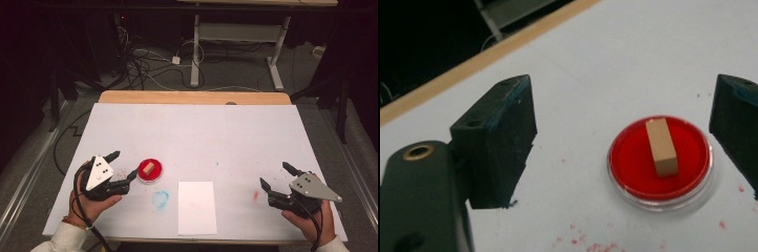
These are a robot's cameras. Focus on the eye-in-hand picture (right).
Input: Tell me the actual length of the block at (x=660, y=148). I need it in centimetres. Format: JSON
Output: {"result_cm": 4.1}
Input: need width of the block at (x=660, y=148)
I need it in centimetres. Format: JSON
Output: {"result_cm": 1.4}
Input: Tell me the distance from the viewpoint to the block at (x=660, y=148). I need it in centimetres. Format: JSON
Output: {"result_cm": 18.3}
